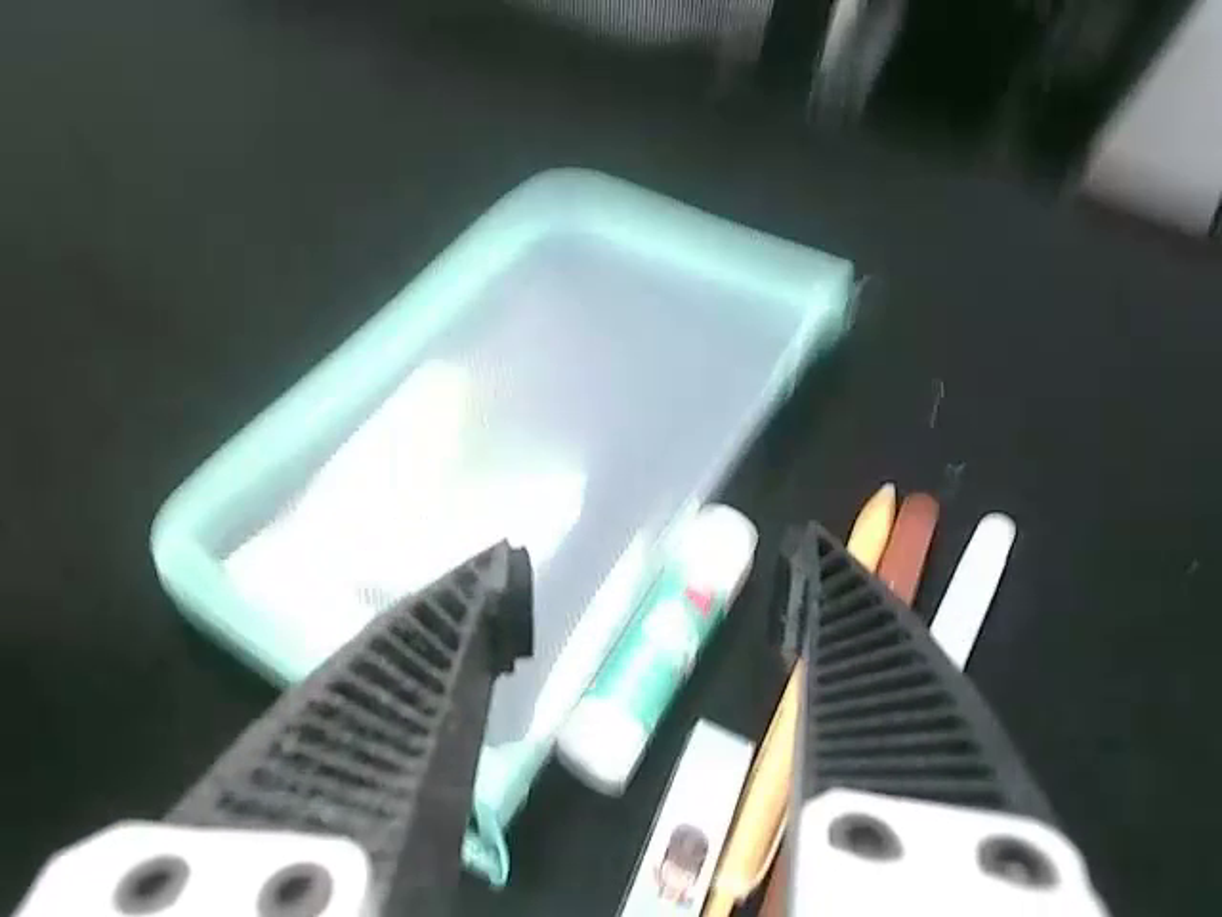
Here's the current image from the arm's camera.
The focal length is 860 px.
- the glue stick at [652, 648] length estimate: 4 inches
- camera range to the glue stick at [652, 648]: 10 inches
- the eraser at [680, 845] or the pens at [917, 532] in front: the eraser
